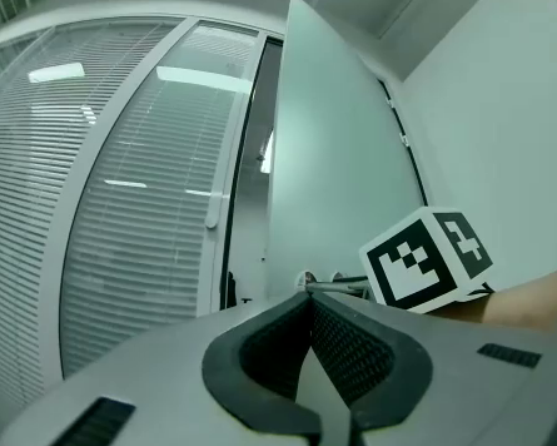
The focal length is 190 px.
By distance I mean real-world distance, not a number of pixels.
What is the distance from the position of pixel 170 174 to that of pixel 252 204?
3652mm

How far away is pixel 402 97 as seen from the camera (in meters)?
0.922

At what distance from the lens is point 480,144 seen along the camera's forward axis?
1.871 feet

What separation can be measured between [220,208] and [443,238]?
1.534ft

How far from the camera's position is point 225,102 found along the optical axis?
0.584 meters

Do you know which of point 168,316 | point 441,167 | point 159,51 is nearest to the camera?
point 168,316

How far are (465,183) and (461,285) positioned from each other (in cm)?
102.9

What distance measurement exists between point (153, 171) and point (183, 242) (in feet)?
0.719

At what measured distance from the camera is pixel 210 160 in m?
0.520

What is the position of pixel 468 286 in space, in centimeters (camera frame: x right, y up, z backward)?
(10.6, -4.0, -7.4)

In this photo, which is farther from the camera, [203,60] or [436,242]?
[203,60]

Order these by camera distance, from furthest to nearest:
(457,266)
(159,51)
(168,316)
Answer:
(159,51)
(168,316)
(457,266)

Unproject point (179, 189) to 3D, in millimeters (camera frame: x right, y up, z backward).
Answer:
(-266, 83, -483)

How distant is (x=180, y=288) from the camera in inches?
16.83

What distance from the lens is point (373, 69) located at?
93.0cm

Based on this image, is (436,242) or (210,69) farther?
(210,69)

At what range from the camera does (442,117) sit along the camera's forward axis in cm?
76.2

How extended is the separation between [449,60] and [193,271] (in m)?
1.730

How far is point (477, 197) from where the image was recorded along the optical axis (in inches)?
23.53

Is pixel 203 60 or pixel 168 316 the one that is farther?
pixel 203 60

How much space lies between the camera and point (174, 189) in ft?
1.572

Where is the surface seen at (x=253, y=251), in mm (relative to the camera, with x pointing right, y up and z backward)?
(-515, -578, -3899)

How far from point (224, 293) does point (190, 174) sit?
32.2 cm
